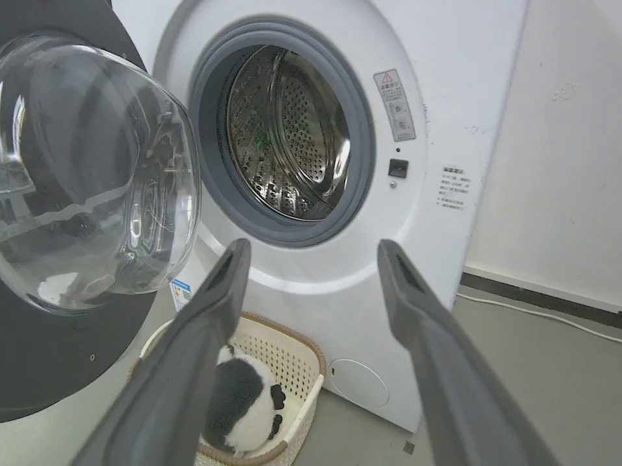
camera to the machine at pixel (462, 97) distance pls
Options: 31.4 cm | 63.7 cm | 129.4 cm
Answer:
31.4 cm
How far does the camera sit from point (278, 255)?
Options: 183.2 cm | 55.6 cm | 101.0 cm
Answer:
55.6 cm
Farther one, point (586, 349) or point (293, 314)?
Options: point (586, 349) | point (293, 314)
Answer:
point (586, 349)
